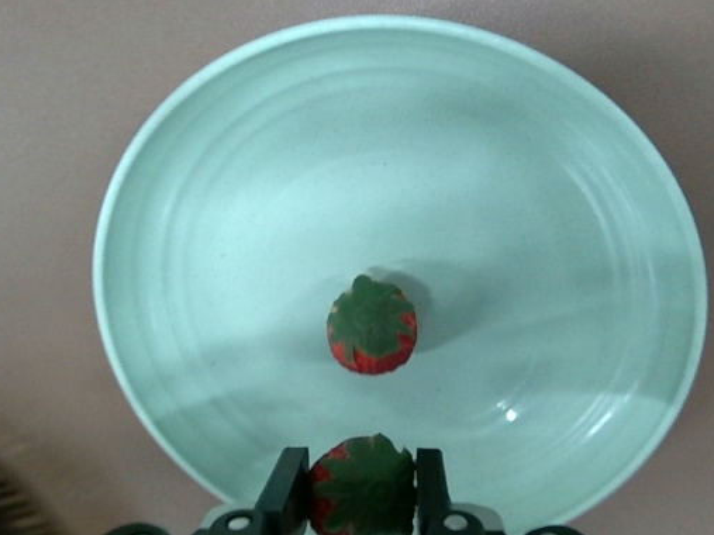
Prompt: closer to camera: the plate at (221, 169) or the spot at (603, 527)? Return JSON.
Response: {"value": "plate at (221, 169)"}

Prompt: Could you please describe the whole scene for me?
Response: A light green, round dish sits on a brownish surface, with a red strawberry with a green leafy top resting on it. At the bottom edge, a dark gripper holds another similar strawberry between its two fingers. Soft shadows and a few bright reflections show on the dish.

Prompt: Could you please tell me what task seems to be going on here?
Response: The gripper seems to be moving strawberries to or from the plate.

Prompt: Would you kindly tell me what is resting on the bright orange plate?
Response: The plate is actually light green rather than orange, and a strawberry is resting on it.

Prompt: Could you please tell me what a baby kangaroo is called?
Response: A joey.

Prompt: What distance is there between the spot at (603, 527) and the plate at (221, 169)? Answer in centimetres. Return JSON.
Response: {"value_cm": 21.5}

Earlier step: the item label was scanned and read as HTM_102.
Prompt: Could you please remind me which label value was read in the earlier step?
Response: The label value read earlier was HTM_102.

